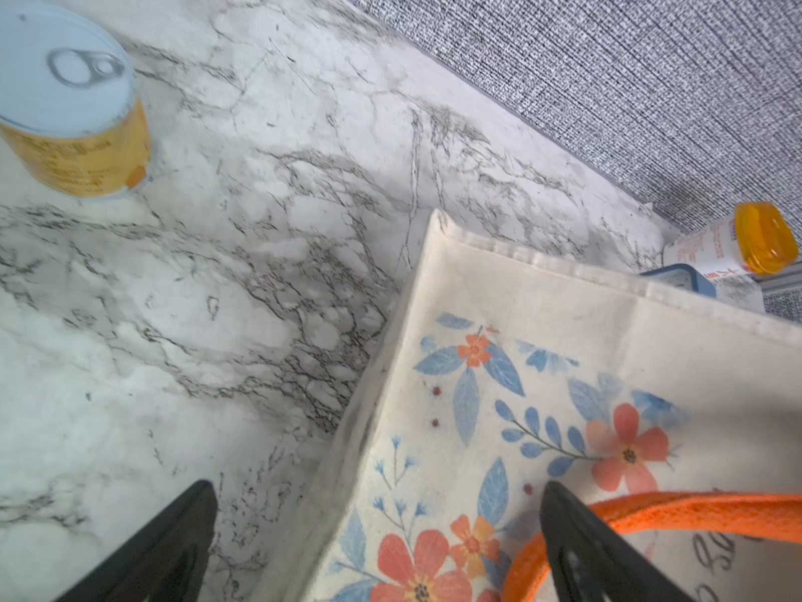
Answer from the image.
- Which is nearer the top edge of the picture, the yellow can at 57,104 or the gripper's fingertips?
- the yellow can at 57,104
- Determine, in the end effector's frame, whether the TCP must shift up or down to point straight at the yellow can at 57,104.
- up
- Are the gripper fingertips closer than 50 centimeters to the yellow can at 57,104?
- yes
